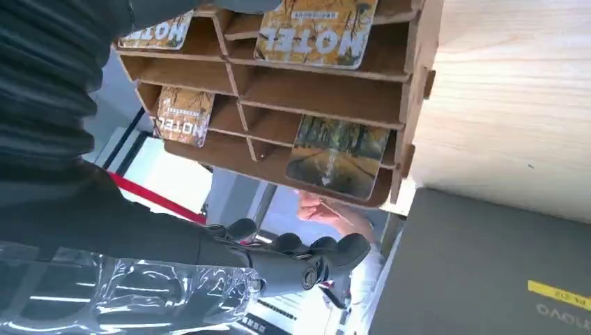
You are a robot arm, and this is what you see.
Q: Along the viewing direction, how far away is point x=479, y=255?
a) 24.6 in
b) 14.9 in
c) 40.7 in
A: b
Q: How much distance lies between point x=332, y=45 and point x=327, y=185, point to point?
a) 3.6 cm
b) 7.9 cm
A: b
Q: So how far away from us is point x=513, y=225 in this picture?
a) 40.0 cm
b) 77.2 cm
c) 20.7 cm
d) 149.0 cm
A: a
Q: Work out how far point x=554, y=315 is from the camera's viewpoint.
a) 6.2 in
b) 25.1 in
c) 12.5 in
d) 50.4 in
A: c
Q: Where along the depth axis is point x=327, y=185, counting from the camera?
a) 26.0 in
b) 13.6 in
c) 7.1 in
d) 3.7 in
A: c
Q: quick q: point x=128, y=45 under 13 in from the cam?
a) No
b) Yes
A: b
